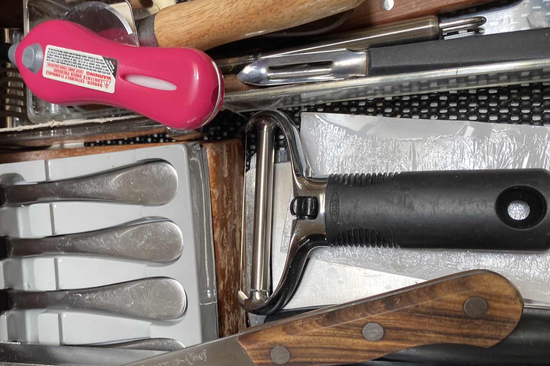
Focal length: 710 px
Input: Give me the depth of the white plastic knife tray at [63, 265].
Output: approximately 35.2cm
